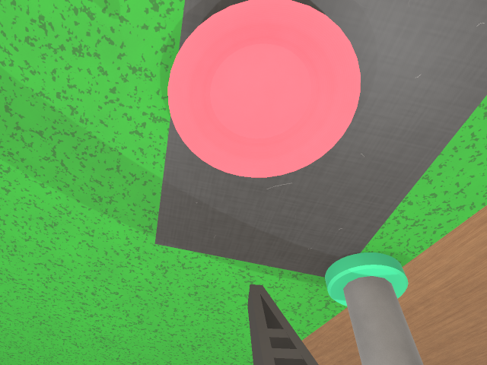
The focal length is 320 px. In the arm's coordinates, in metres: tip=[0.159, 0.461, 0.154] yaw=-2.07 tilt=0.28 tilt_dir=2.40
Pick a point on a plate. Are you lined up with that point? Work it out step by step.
Plate: at (264, 87)
Where the gripper would land: (186, 82)
Offset right in the picture ≈ 0.061 m
Offset up in the picture ≈ -0.004 m
Picture right, in the arm's axes = (cos(yaw), sin(yaw)) = (cos(-2.07), sin(-2.07)) = (-0.479, -0.878)
Picture up, in the arm's axes = (-sin(yaw), cos(yaw)) = (0.878, -0.479)
Move = offset right · picture right + offset up · picture up = 0.061 · (-0.479, -0.878) + (-0.004) · (0.878, -0.479) = (-0.033, -0.052) m
Target = tip + move = (0.159, 0.461) + (-0.033, -0.052) = (0.126, 0.409) m
Length of the move = √((-0.033)² + (-0.052)²) = 0.062 m
Lined up (within 0.02 m)? 0.062 ≥ 0.02, so no
